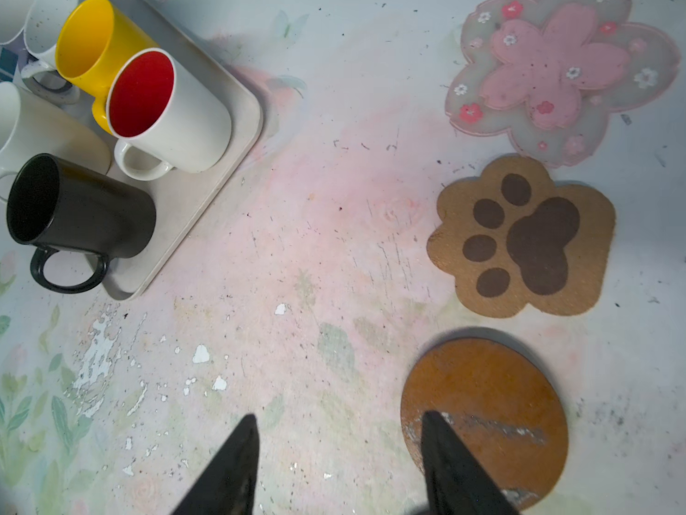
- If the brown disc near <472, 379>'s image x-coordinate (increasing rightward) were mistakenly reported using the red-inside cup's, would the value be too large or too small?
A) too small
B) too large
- A
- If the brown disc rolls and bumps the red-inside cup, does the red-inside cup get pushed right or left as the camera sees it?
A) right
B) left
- B
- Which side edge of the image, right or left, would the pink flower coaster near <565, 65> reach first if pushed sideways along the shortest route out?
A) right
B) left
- A
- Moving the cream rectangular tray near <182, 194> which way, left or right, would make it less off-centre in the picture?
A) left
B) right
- B
